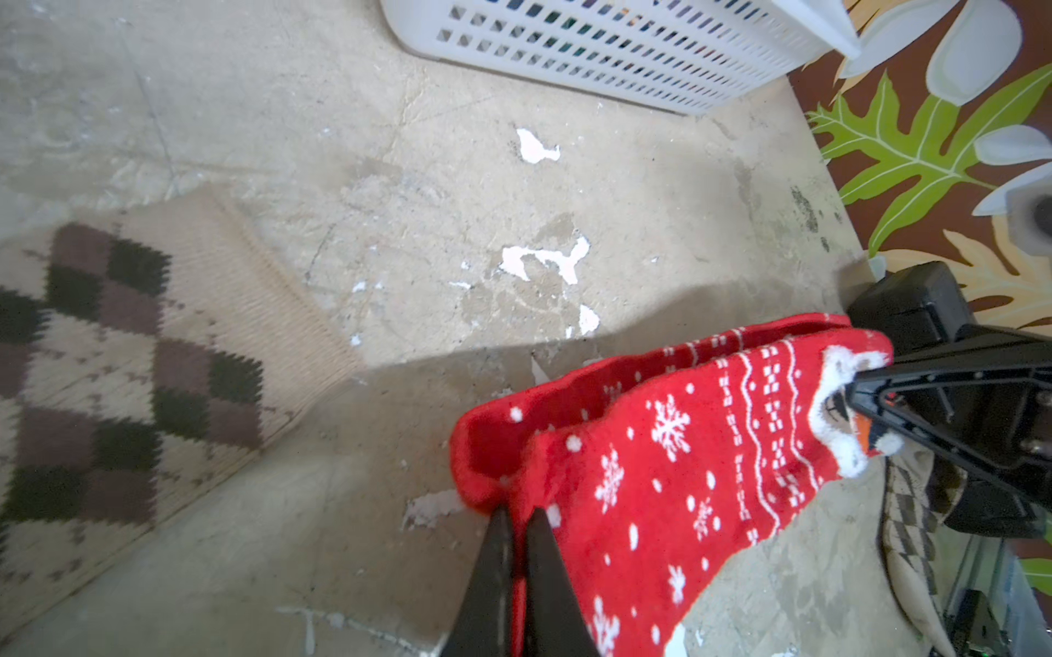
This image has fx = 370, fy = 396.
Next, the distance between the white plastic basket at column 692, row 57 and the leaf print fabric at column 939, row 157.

0.527 m.

